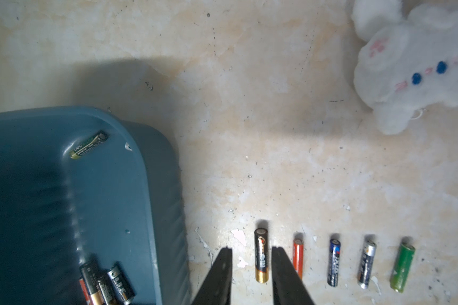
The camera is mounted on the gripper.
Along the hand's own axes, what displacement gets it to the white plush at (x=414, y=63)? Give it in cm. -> Right 11.1 cm, up 8.7 cm and forward 7.4 cm
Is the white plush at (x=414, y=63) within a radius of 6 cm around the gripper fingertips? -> No
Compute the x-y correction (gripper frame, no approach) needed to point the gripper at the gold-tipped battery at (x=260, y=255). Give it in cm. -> Right 1.3 cm and down 7.3 cm
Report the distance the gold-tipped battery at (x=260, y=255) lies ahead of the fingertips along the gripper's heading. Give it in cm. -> 5.6 cm
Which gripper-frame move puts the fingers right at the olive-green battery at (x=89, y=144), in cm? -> Left 16.8 cm, up 1.4 cm and forward 11.1 cm
